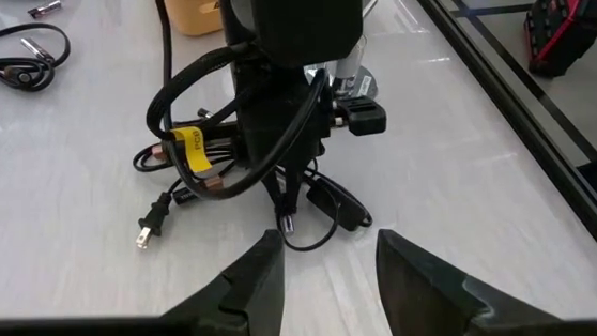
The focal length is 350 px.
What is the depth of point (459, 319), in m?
0.064
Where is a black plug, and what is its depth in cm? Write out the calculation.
Pixel: (150, 224)
Edge pixels: (142, 248), (161, 193)
Span in the image = sqrt((161 - 142)^2 + (248 - 193)^2) = 58 px
Real span ≈ 5.4 cm
Depth = focal length * real span / span in the image = 350 * 5.4 / 58 = 32.6 cm
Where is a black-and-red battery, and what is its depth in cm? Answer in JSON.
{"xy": [566, 23], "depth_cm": 165.7}
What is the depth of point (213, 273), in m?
0.316
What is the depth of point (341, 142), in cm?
40.7
